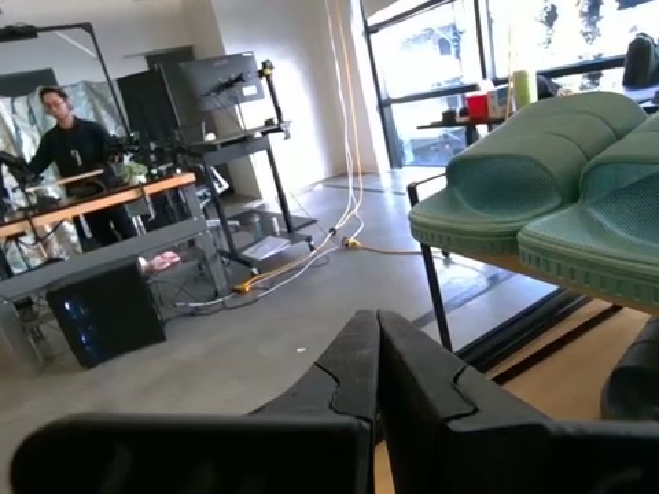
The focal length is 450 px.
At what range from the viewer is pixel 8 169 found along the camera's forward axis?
2499 millimetres

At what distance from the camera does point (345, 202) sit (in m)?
4.21

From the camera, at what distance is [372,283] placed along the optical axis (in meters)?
2.59

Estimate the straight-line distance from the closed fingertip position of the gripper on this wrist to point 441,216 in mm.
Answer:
132

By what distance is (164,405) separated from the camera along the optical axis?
1921 mm

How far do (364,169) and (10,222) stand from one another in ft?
11.06

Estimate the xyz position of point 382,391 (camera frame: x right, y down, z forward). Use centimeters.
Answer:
(1.1, 2.9, 8.9)

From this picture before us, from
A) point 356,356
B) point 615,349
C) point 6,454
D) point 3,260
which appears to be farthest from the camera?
point 3,260

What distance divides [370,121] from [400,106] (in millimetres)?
359

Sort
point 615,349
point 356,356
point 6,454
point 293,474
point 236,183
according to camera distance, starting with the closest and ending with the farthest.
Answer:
point 293,474 → point 356,356 → point 615,349 → point 6,454 → point 236,183

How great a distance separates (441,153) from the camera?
4.18 m

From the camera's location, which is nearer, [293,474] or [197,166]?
[293,474]

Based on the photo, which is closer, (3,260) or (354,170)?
(3,260)

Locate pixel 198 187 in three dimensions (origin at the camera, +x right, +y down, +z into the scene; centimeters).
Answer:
(-87.8, -40.0, 299.8)

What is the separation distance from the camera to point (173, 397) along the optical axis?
1961 millimetres

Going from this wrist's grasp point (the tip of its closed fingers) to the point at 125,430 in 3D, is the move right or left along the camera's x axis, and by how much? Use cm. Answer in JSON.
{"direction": "left", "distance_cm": 2.8}

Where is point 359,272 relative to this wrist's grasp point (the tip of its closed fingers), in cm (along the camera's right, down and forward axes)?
(17.5, 14.0, 268.0)

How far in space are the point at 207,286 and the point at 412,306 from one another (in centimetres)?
149.4

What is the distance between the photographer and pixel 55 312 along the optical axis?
2.33 metres

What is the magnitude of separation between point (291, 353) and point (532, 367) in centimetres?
176.1

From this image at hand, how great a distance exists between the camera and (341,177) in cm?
492.2

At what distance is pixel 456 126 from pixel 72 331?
252.6 centimetres

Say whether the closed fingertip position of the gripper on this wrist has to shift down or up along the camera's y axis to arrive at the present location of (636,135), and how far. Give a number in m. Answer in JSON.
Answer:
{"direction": "up", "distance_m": 0.070}

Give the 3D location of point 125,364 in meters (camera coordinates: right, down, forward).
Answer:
(-1.091, 0.630, 2.379)

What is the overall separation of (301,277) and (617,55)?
8.414ft

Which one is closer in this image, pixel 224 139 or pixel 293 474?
pixel 293 474

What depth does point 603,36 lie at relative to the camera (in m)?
2.97
